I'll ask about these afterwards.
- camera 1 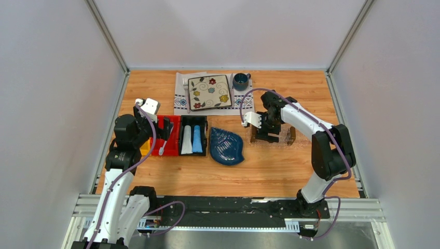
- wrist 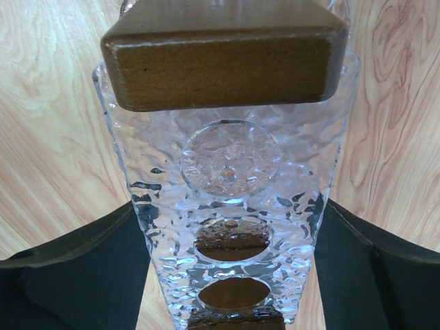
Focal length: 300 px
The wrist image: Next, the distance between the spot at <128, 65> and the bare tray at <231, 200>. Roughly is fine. Roughly 0.05 m.
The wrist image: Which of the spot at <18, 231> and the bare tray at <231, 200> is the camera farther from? The spot at <18, 231>.
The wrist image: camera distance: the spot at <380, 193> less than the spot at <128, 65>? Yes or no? No.
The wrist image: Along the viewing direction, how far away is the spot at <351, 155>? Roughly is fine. Roughly 0.20 m.
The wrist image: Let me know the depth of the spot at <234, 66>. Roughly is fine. Roughly 0.07 m.
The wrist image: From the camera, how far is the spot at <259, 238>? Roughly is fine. Roughly 0.11 m.
